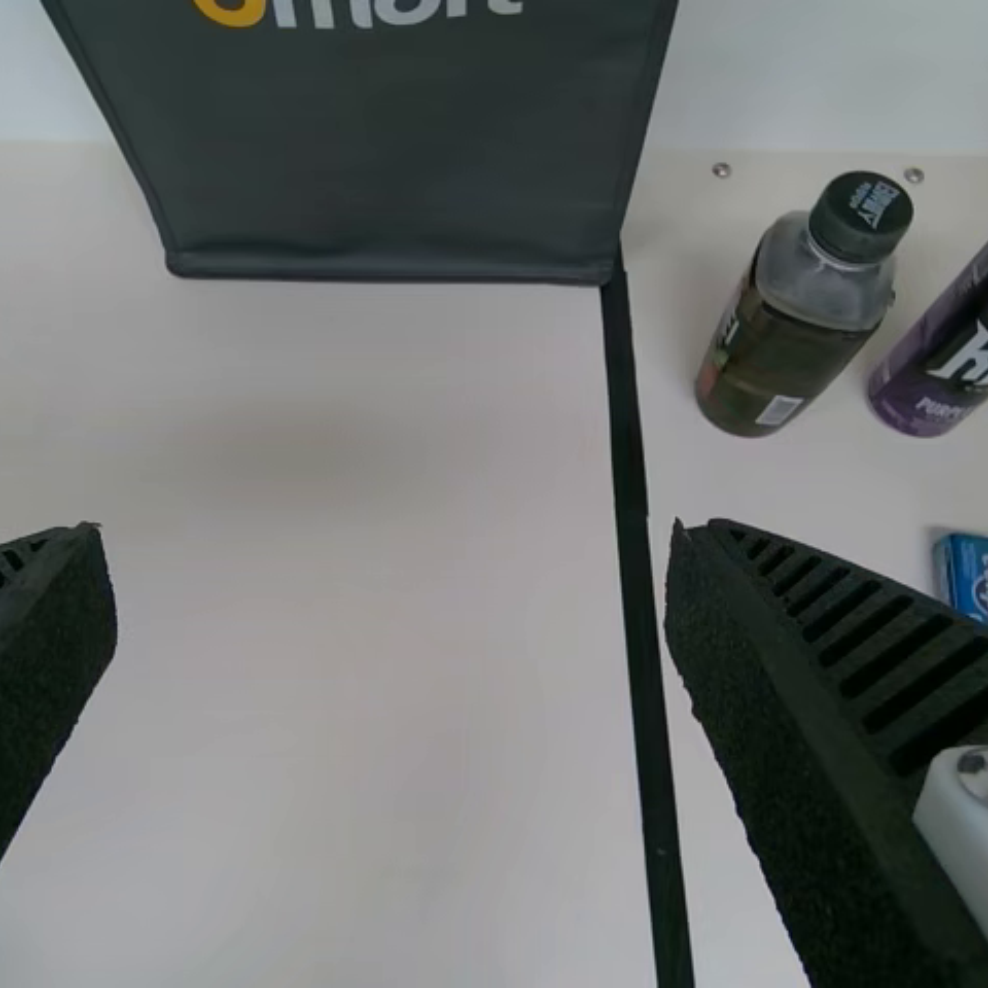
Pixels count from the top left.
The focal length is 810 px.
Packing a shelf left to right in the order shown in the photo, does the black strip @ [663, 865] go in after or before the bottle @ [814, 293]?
before
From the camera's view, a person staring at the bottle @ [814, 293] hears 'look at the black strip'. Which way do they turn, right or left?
left
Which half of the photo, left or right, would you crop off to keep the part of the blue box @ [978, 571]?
left
